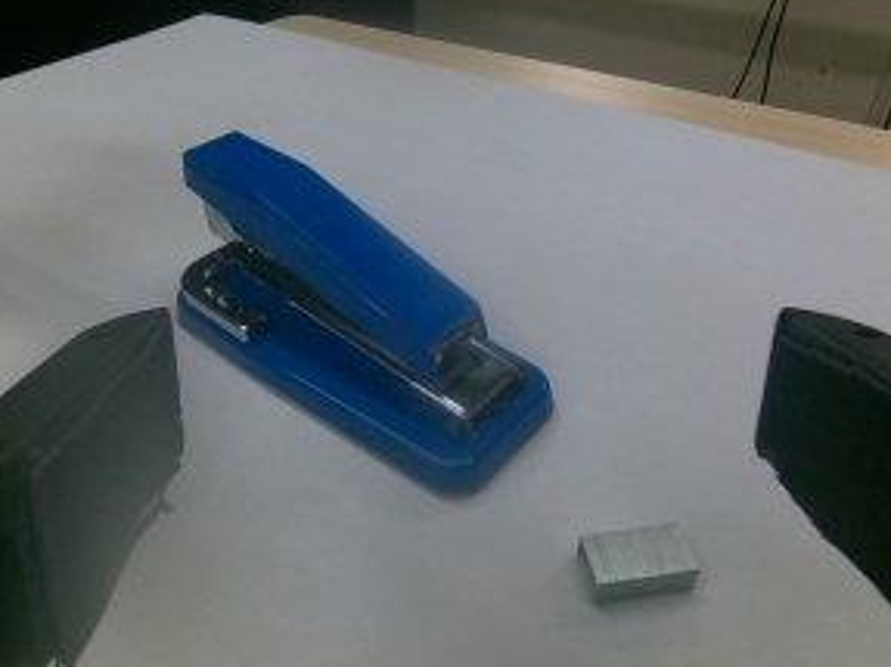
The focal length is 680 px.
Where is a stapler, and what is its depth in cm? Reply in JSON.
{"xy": [312, 299], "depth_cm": 20.9}
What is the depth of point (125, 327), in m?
0.078
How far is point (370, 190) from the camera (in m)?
0.313
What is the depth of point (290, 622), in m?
0.153
